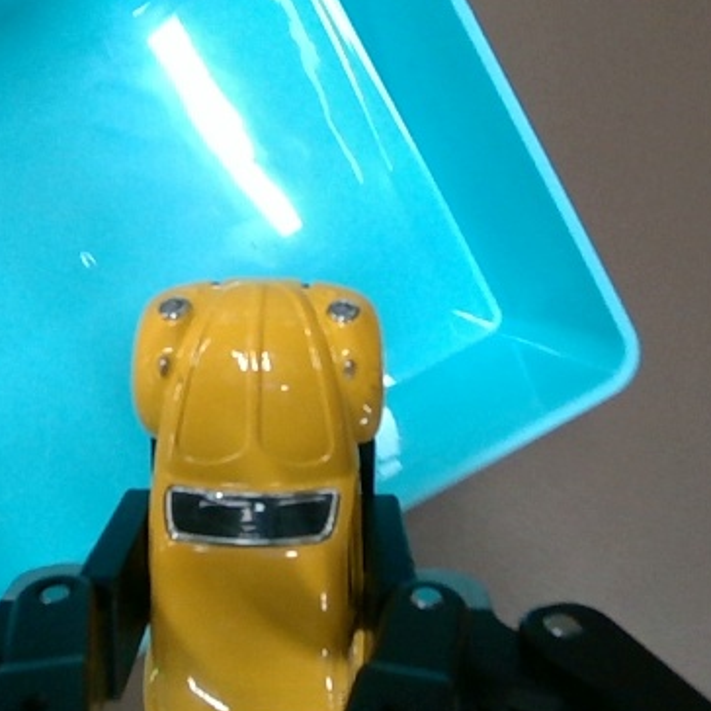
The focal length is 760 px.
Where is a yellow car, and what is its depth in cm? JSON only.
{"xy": [258, 374], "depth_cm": 13.7}
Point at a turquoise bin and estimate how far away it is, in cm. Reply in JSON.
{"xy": [90, 53], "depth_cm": 32.6}
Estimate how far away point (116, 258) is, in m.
0.33
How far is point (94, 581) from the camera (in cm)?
12.4
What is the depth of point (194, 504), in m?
0.13
